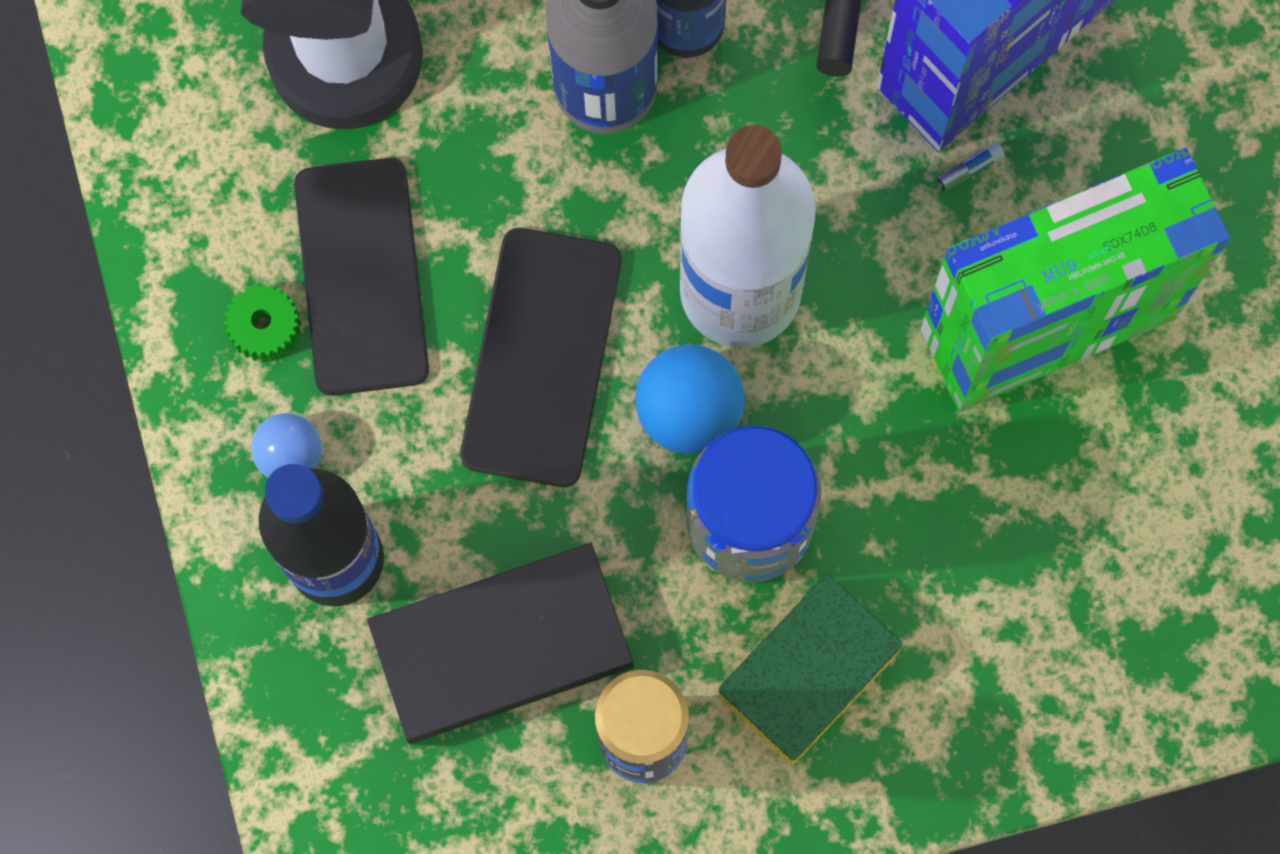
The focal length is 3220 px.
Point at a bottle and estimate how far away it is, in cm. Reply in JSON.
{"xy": [745, 240], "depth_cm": 178.8}
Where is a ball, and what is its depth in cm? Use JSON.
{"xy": [285, 443], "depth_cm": 194.2}
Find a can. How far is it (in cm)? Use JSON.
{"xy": [642, 726], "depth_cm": 181.5}
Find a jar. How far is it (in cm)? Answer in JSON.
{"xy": [752, 503], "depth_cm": 185.7}
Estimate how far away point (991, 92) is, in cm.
198.2
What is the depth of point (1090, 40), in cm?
203.3
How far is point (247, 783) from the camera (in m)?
1.95
